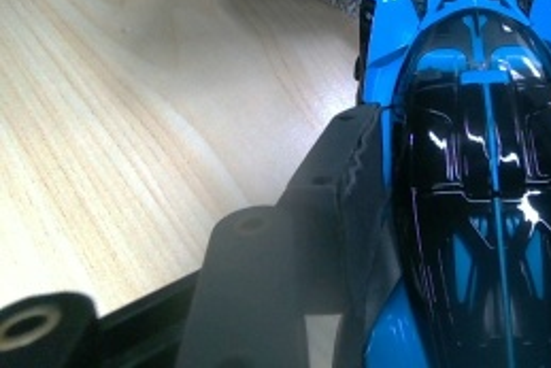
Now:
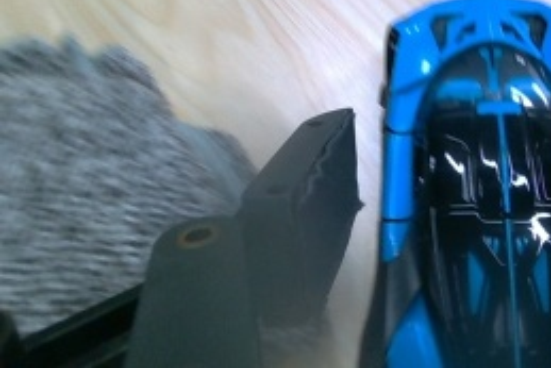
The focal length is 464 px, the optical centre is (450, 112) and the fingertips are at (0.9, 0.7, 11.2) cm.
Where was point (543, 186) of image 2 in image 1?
[535, 161]
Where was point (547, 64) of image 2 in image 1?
[536, 32]
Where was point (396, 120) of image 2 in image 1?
[373, 94]
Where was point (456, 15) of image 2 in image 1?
out of view
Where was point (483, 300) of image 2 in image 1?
[471, 288]
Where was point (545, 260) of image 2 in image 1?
[538, 242]
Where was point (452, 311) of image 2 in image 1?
[436, 300]
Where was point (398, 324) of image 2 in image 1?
[378, 316]
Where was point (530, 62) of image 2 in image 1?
[518, 30]
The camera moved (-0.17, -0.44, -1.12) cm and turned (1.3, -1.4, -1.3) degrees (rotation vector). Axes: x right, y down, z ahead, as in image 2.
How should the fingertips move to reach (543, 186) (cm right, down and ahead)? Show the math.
Match in image 1: (535, 161)
Lens distortion: small
Without the rotation = (535, 161) rotated by (-1.3, 1.4, 1.3) degrees = (546, 174)
Disparity in y = 174 − 186 = -12 px
Pixels from centre = 174 − 112 = 62 px
Depth = (focal length × move down − pixels from centre × move ahead) / disparity = (464 × (-0.44) − 62 × (-1.12)) / (-12) = (-204.16 − (-69.44)) / (-12) = -134.72 / (-12) = 11.2 cm
Right of the camera = (x − centre x) × depth / focal length = (543 − 450) × 11.2 / 464 = 2.2 cm
Down from the camera = (y − centre y) × depth / focal length = (186 − 112) × 11.2 / 464 = 1.8 cm
From the fingertips = (right, down, depth) − fingertips = (2.2, 1.8, 11.2) − (0.9, 0.7, 11.2) = (1.3, 1.1, 0.0) cm
Between the fingers? maybe
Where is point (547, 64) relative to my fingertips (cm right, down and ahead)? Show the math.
Match in image 1: (536, 32)
Lens distortion: small
Without the rotation = (536, 32) rotated by (-1.3, 1.4, 1.3) degrees = (549, 45)
Disparity in y = 45 − 64 = -19 px
Pixels from centre = 45 − 112 = -67 px
Depth = (focal length × move down − pixels from centre × move ahead) / disparity = (464 × (-0.44) − (-67) × (-1.12)) / (-19) = (-204.16 − 75.04) / (-19) = -279.2 / (-19) = 14.7 cm
Right of the camera = (x − centre x) × depth / focal length = (547 − 450) × 14.7 / 464 = 3.1 cm
Down from the camera = (y − centre y) × depth / focal length = (64 − 112) × 14.7 / 464 = -1.5 cm
From the fingertips = (right, down, depth) − fingertips = (3.1, -1.5, 14.7) − (0.9, 0.7, 11.2) = (2.2, -2.2, 3.5) cm
Between the fingers? no
